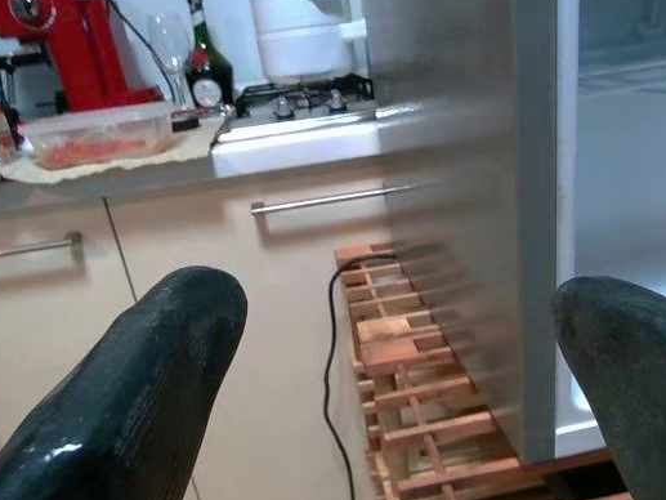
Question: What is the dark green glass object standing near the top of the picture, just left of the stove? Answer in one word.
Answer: Bottle

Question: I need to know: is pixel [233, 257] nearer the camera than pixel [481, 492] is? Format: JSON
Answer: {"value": false}

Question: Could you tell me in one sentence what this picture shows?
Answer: Two dark gripper fingers reach into a kitchen with cream cabinets, a gas stove, a countertop holding a plastic container and a bottle, a wooden rack, and an open fridge on the right.

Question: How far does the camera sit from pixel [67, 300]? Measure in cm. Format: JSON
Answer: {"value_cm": 74.7}

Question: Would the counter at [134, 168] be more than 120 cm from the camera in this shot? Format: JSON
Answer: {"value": false}

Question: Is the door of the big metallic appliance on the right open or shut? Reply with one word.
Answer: Open

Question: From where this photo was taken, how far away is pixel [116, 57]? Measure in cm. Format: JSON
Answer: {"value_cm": 98.5}

